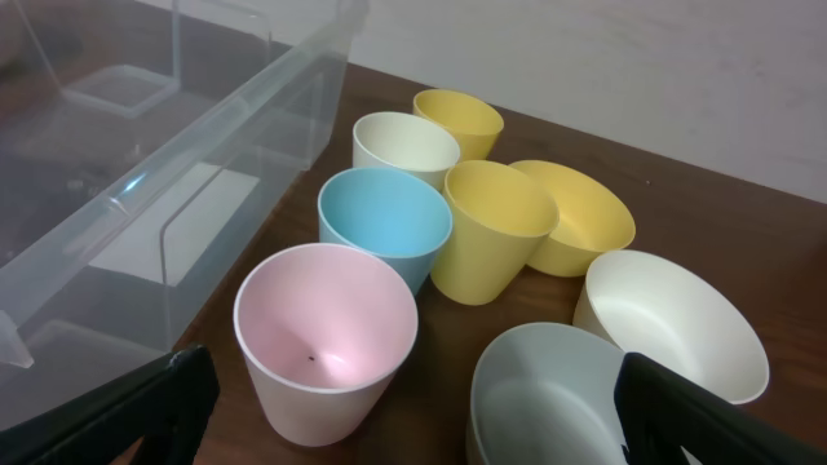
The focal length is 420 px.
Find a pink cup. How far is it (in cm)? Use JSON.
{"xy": [326, 322], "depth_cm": 23.4}
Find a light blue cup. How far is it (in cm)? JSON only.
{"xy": [383, 212], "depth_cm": 27.4}
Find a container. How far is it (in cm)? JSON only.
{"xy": [171, 96], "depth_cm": 41.2}
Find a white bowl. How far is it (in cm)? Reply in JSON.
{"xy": [650, 308], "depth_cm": 33.3}
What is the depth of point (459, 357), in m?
0.27
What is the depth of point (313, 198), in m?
0.35
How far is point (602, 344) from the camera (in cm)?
24.2
